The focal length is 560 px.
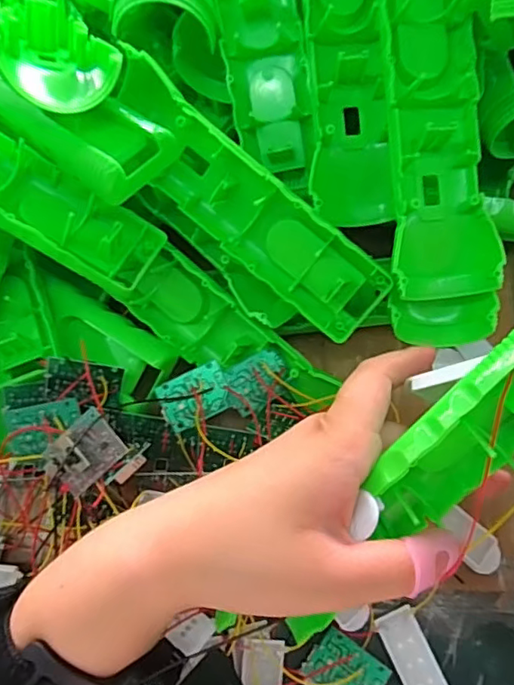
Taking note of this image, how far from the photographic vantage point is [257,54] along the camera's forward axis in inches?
11.84

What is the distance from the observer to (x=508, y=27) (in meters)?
0.26

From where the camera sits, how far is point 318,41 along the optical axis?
0.944 ft

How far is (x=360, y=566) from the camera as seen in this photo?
0.17 meters

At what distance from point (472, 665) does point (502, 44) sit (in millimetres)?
303

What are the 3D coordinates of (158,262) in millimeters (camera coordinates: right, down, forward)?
(-50, -40, 296)

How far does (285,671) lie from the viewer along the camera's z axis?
0.26 metres

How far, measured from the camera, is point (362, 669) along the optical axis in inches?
9.89

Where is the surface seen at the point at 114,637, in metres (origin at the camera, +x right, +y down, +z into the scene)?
(-0.049, 0.101, 0.186)

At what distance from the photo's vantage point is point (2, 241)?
11.23 inches

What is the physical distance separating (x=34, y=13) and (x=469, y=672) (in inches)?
15.30

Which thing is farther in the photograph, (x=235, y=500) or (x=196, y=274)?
(x=196, y=274)

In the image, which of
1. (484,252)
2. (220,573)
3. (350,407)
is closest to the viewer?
(220,573)

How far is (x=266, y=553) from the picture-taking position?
178mm

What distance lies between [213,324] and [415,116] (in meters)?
0.14

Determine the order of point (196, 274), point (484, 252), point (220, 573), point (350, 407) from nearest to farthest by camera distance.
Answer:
1. point (220, 573)
2. point (350, 407)
3. point (484, 252)
4. point (196, 274)

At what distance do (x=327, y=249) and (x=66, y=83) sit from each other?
13.3 cm

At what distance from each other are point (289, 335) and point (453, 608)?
17.2 centimetres

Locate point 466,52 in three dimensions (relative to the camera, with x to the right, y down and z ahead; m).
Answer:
(0.097, -0.133, 0.263)

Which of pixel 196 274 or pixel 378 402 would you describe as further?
pixel 196 274

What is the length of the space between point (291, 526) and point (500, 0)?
0.735 feet

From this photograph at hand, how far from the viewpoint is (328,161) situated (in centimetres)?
28.9

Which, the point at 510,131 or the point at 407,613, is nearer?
the point at 407,613
